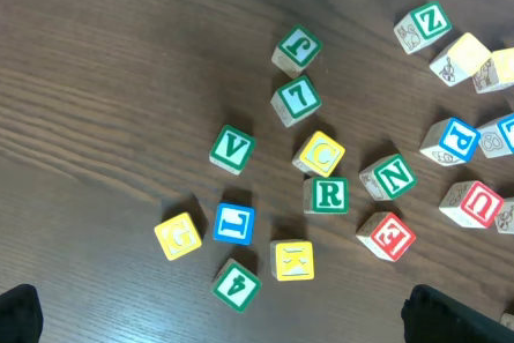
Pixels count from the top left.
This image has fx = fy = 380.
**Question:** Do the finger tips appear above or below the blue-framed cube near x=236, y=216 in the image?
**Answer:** below

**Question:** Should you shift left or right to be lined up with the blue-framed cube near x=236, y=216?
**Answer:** right

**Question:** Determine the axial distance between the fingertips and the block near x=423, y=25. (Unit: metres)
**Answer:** 0.287

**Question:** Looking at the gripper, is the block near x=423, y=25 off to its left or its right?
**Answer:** right

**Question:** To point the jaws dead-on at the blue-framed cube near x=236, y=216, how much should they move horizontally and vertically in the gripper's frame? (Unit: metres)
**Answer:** 0.014 right; 0.093 down

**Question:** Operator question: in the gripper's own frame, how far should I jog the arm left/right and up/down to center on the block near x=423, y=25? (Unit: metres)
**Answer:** 0.182 right; 0.046 up

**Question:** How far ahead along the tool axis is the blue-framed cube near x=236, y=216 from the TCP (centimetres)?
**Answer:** 19.0

